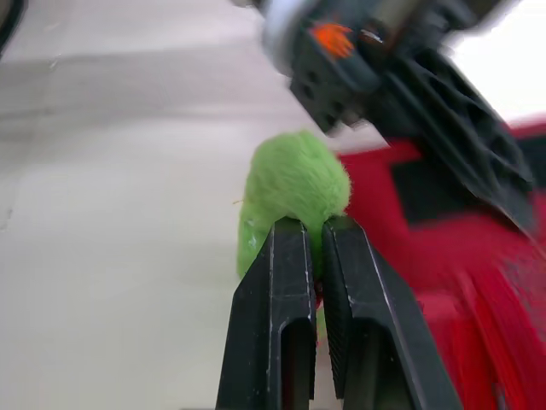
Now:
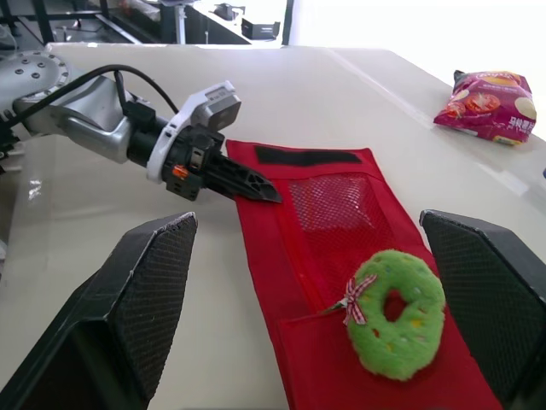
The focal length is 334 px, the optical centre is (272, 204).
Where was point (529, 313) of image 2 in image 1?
on the gripper
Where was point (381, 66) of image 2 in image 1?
out of view
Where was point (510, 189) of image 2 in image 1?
out of view
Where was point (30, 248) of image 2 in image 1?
out of view
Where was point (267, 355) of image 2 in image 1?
out of view
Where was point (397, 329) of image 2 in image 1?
out of view
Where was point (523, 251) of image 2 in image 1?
on the gripper
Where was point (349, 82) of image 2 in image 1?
out of view
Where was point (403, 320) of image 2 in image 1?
out of view
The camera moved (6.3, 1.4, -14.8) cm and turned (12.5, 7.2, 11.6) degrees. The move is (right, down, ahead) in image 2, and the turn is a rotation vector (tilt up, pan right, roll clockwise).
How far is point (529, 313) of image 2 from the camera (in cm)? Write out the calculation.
Match in image 1: it moves with the camera, so can't triangulate
Depth by eye ≈ 6.0 cm
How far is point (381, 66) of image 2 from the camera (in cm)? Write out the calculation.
Match in image 1: out of view, so can't triangulate
Depth by eye ≈ 73.5 cm
